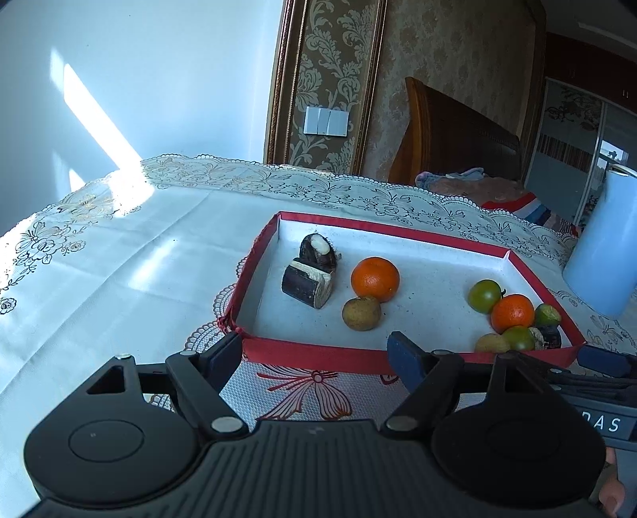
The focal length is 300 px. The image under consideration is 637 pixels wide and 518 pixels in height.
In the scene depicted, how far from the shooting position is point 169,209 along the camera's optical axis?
380 mm

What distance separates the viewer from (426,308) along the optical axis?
26.9 centimetres

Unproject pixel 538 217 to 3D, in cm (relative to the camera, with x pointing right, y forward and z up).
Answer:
(138.5, 145.4, 29.5)

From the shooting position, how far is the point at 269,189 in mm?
502

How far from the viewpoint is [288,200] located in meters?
0.459

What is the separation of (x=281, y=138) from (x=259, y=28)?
35.8 centimetres

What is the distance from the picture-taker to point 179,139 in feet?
2.402

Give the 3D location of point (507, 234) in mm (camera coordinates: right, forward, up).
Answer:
(391, 512, 61)

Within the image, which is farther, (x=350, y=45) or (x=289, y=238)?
(x=350, y=45)

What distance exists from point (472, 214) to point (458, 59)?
126.2 centimetres

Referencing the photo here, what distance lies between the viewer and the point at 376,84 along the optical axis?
3.195 ft

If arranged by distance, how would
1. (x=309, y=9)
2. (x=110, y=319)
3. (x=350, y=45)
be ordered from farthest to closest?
(x=350, y=45) > (x=309, y=9) > (x=110, y=319)

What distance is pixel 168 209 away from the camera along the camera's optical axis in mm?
379

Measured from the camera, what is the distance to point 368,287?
0.253 m

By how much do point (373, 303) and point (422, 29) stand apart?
138.3cm

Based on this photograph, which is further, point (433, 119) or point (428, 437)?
point (433, 119)

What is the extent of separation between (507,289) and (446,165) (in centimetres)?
115.7

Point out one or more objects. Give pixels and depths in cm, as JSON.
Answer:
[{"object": "round tan longan", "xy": [361, 313], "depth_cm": 22.3}, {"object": "orange mandarin", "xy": [375, 277], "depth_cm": 25.2}]
